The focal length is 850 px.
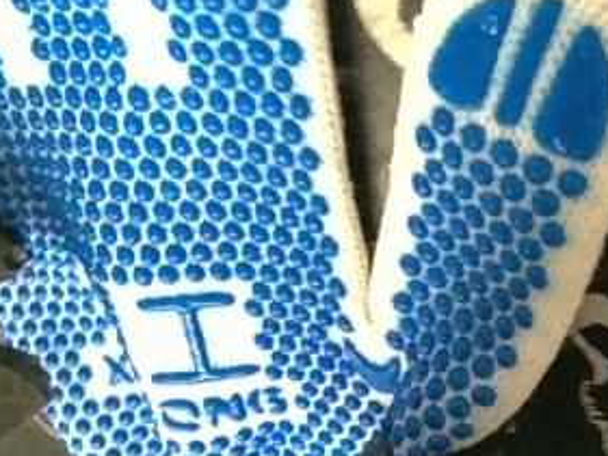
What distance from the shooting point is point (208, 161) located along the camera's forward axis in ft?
0.426

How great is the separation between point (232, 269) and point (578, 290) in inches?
2.20

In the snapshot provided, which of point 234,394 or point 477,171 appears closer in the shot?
point 477,171

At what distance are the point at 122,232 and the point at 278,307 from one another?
2.8cm

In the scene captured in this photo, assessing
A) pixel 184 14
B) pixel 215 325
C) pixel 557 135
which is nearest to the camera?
pixel 557 135

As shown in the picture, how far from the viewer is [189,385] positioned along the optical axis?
0.155 m

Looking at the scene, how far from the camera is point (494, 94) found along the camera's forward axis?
101mm

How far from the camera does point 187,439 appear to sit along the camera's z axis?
0.161 m

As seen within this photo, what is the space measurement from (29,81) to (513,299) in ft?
0.268

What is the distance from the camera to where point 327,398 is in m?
0.144

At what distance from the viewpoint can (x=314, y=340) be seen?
138 millimetres

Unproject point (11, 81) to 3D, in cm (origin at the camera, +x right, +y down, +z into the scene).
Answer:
(-4.4, -2.2, 14.3)

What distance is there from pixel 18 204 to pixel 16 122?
0.018 m

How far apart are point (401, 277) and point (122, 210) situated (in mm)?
50

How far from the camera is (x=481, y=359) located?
4.62 inches

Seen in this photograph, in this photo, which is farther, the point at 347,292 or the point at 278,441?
the point at 278,441

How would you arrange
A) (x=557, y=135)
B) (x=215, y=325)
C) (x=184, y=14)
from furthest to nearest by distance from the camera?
(x=215, y=325), (x=184, y=14), (x=557, y=135)

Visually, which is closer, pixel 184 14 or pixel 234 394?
pixel 184 14

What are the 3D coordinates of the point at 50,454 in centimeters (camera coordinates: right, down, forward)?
(-6.4, 5.8, 22.2)

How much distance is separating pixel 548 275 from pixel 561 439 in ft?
0.116

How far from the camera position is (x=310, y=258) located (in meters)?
0.129

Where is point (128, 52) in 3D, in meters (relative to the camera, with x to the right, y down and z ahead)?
(-0.024, -0.024, 0.129)

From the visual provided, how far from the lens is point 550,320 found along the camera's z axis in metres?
0.111
